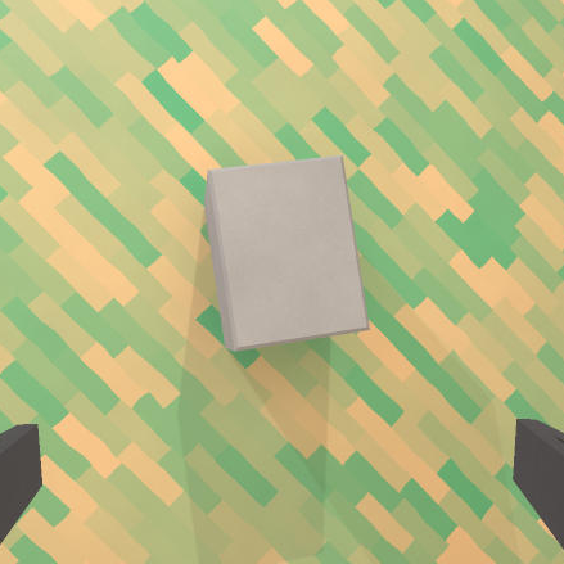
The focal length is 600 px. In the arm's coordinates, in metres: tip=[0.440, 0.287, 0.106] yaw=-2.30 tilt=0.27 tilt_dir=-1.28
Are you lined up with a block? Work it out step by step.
Block: at (284, 252)
Spot straight below the gripper: (229, 385)
Error right in the picture ≈ 0.016 m
Error up in the picture ≈ 0.054 m
Picture right, in the arm's axes = (cos(yaw), sin(yaw)) = (cos(-2.30), sin(-2.30)) = (-0.666, -0.746)
Picture up, in the arm's axes = (-sin(yaw), cos(yaw)) = (0.746, -0.666)
Move = error right × picture right + error up × picture up = 0.016 × (-0.666, -0.746) + 0.054 × (0.746, -0.666) = (0.030, -0.048) m
Goal = tip + move = (0.440, 0.287) + (0.030, -0.048) = (0.470, 0.239) m
Distance to move = √(0.030² + (-0.048)²) = 0.057 m
Lined up (within 0.02 m)? 0.057 ≥ 0.02, so no
